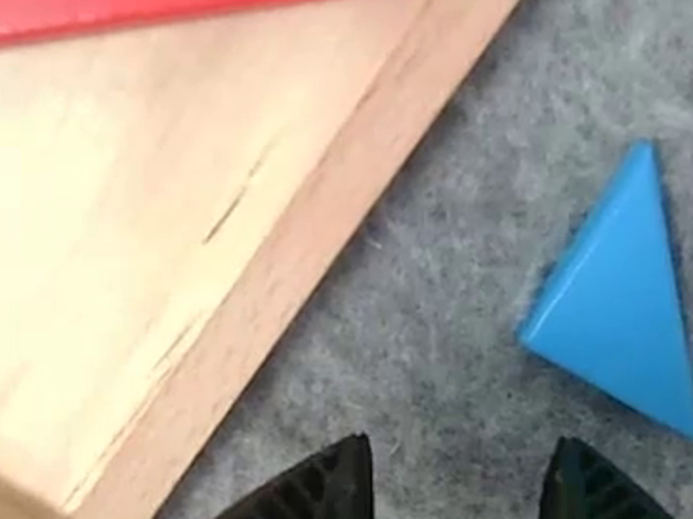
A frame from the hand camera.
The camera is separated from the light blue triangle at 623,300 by 12.4cm.
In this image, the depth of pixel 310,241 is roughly 12.5cm.
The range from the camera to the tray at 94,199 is 13.1cm.
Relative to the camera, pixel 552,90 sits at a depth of 12.8cm.
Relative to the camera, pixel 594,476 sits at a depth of 11.4cm.
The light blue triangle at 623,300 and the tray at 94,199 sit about 7.9cm from each other.
